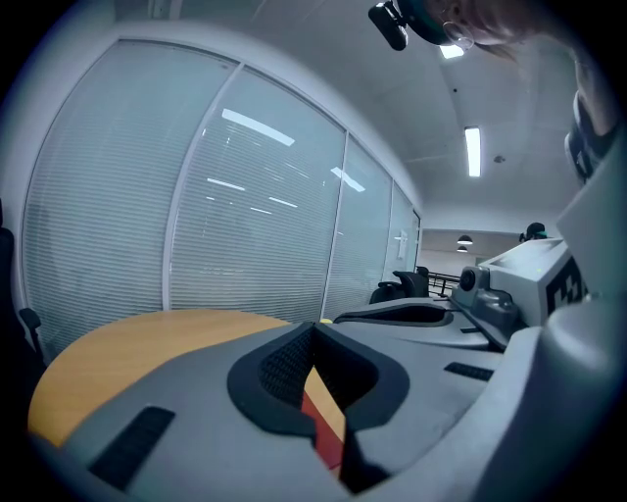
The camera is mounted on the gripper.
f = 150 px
Compute the norm of the vector from pixel (399, 249) to pixel (250, 300). I need it in metres. No need to be exact. Just the number. -> 2.3
Find the distance between pixel (319, 143) and the camera. I need it in metres. No need to be exact. Just the number. -> 1.0
So how far is pixel (317, 127) from pixel (424, 204) in metres? No need to be exact. Just the number. -> 3.5
